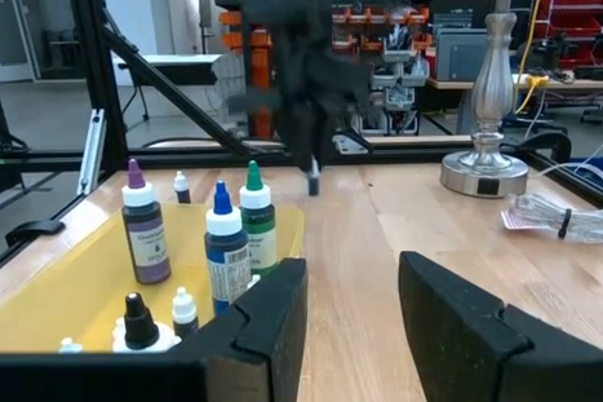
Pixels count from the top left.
If the photo were rotated 90 degrees counterclockwise, would the green-tipped bottle @ (255, 194) appear below or above the lamp @ (484, 173)? below
If the picture were reflected across its vertical centre line, is the lamp @ (484, 173) then to the left or right of the blue-tipped bottle @ (226, 237)? left
Someone says the green-tipped bottle @ (255, 194) is farther from the camera than the lamp @ (484, 173). Are they right? no
Which direction, left or right in the image, do you nudge the green-tipped bottle @ (255, 194) to move it farther from the purple bottle @ (140, 211)? right
If a crop mistakenly cut the purple bottle @ (140, 211) out of the photo, which half was removed, right or left? left
